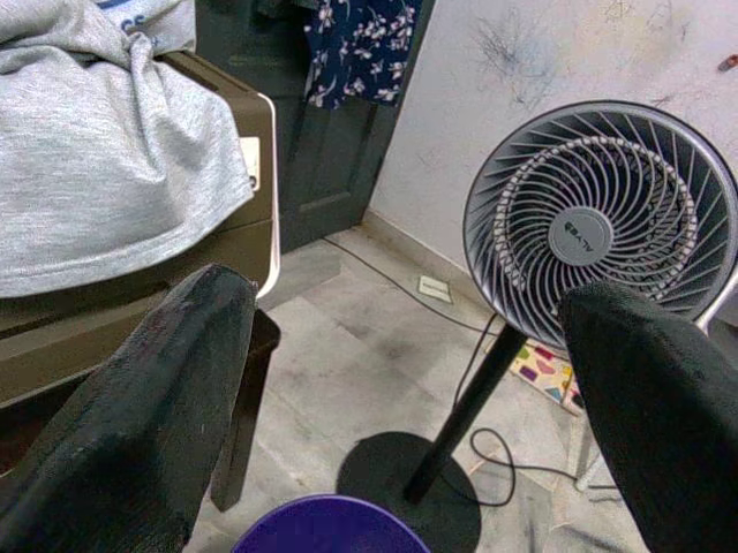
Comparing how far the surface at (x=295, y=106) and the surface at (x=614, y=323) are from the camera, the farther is the surface at (x=295, y=106).
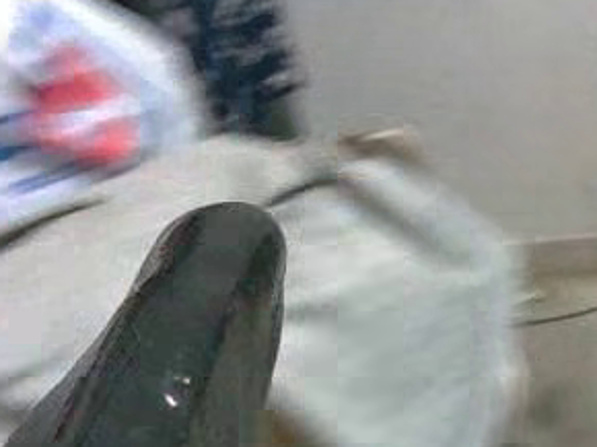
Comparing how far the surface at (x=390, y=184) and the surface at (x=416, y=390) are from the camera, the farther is the surface at (x=390, y=184).
